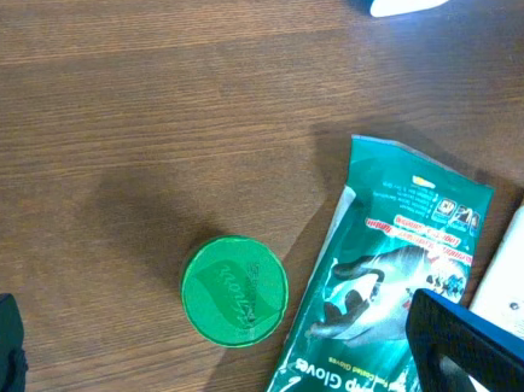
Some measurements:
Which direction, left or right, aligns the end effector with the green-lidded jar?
Right.
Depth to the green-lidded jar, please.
243 millimeters.
